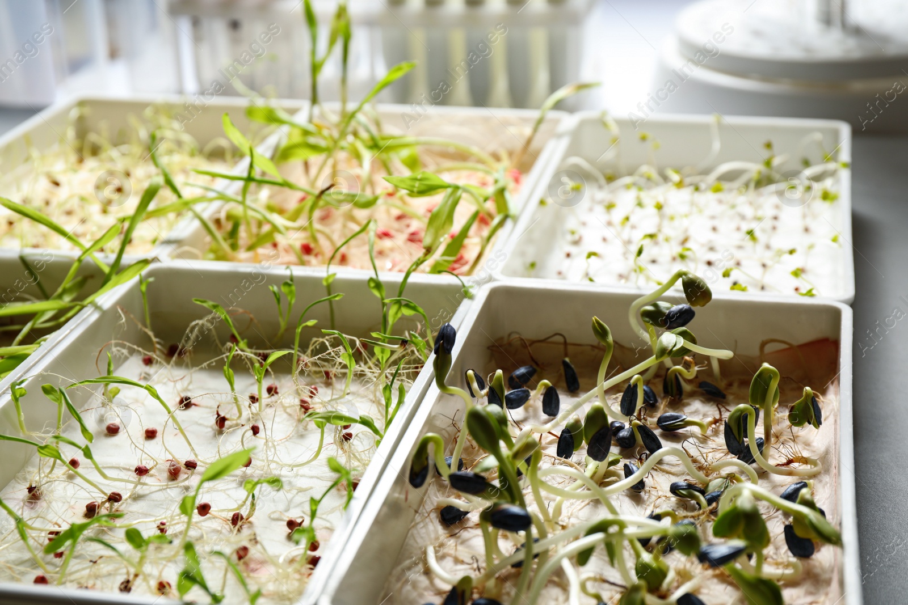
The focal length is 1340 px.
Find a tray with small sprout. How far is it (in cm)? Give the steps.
Pixel: (385, 187)
Edge pixels: (171, 242), (549, 159)
Size in the image = √((549 - 171)² + (242 - 159)²) = 387 px
Real size ≈ 12.5 cm
Distance = focal length × real size / size in the image = 1340 × 12.5 / 387 = 43.3 cm
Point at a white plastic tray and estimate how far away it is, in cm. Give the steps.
Pixel: (449, 128)
Edge pixels: (163, 245), (566, 131)
Size in the image = √((566 - 163)² + (245 - 131)²) = 419 px
Real size ≈ 15.1 cm
Distance = focal length × real size / size in the image = 1340 × 15.1 / 419 = 48.3 cm
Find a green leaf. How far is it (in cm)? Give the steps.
Pixel: (134, 225)
Edge pixels: (103, 285), (157, 177)
Size in the image = √((157 - 103)² + (285 - 177)²) = 121 px
Real size ≈ 3.3 cm
Distance = focal length × real size / size in the image = 1340 × 3.3 / 121 = 36.5 cm
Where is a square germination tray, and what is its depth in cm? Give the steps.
Pixel: (679, 152)
Edge pixels: (524, 210), (848, 190)
Size in the image = √((848 - 524)² + (210 - 190)²) = 325 px
Real size ≈ 10.9 cm
Distance = focal length × real size / size in the image = 1340 × 10.9 / 325 = 44.9 cm
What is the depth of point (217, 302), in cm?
37.8
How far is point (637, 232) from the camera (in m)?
0.43
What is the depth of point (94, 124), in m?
0.51
